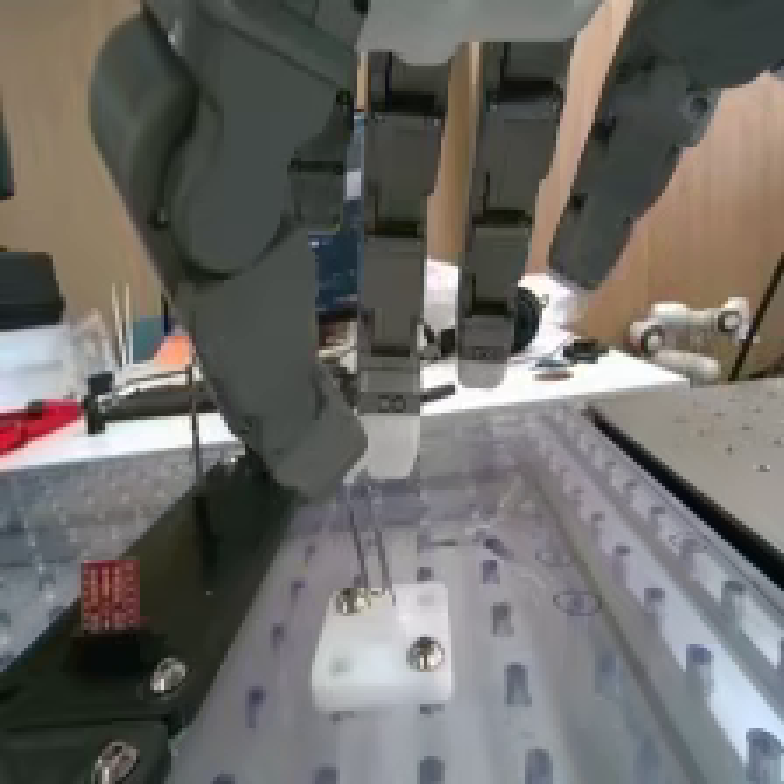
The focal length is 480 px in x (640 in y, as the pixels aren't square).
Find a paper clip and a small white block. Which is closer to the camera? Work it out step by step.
Paper clip: at (369, 547), depth ~ 20.8 cm
Small white block: at (376, 680), depth ~ 13.0 cm
Compare the depths: 13.0 < 20.8
Closer to the camera: small white block
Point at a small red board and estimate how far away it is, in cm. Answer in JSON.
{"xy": [110, 596], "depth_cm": 15.4}
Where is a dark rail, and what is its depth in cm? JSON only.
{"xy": [183, 586], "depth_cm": 18.3}
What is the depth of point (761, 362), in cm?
260.3
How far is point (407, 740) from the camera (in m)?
0.120
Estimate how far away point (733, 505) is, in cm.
20.3
